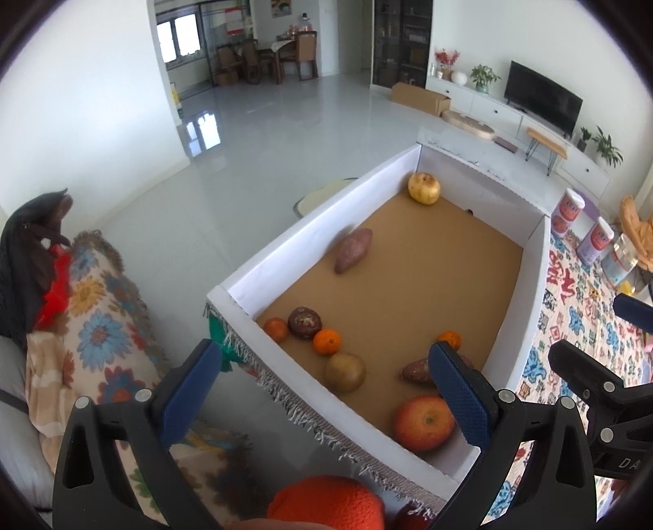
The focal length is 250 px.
Of the two, the point at column 458, row 410 and the point at column 302, row 109, which one is farther back?
It would be the point at column 302, row 109.

Give me the range from the camera to the point at column 460, row 119.
About 6.3 feet from the camera.

So how far away from us is the point at column 197, row 160 in this picture?
Roughly 5.4 feet.

What depth does the camera see the point at column 364, row 404 at?
Looks like 0.8 feet.

Measure how much further back the point at column 227, row 149 is relative to the point at column 357, row 366.
It's 4.7 feet deeper.

